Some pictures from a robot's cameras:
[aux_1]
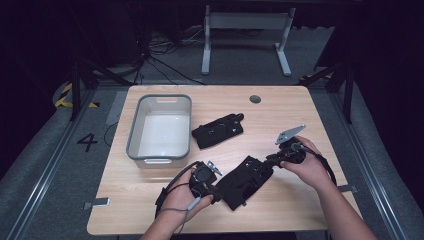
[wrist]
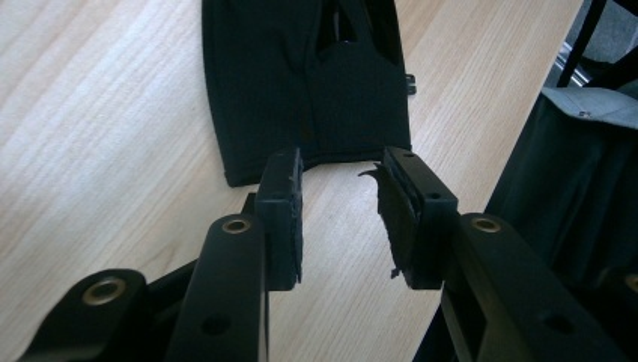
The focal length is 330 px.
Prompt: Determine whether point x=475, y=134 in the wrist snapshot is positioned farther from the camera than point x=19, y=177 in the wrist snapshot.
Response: Yes

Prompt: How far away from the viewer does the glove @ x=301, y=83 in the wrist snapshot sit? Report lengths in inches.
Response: 5.9 inches or so.

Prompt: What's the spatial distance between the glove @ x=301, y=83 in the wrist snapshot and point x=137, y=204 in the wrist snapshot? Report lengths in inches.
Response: About 3.5 inches.

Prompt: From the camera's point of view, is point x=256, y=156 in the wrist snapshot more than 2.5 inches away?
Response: Yes

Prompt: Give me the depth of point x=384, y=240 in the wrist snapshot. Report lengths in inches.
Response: The depth is 6.5 inches.

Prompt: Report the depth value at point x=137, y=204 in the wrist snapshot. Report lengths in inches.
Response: Its depth is about 5.5 inches.

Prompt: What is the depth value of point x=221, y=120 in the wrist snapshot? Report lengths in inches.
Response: I'd estimate 5.7 inches.

